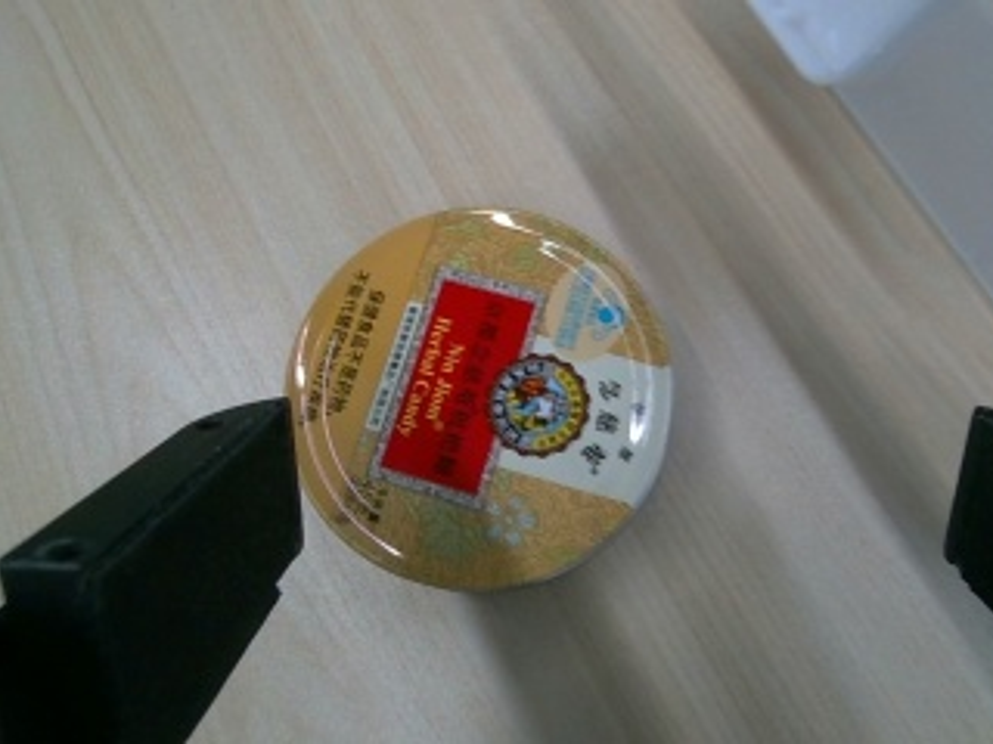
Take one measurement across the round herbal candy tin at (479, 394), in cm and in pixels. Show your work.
True span ≈ 6.9 cm
Endpoints: (479, 212), (479, 590)
Span in the image = 590 - 212 = 378 px
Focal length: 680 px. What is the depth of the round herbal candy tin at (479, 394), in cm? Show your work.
Distance from the camera = focal length * true span / span in the image = 680 * 6.9 / 378 = 12.4 cm
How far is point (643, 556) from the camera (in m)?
0.14
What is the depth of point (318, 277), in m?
0.15
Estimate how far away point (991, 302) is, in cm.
14.5
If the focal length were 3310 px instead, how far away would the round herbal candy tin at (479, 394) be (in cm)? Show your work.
Distance from the camera = focal length * true span / span in the image = 3310 * 6.9 / 378 = 60.4 cm
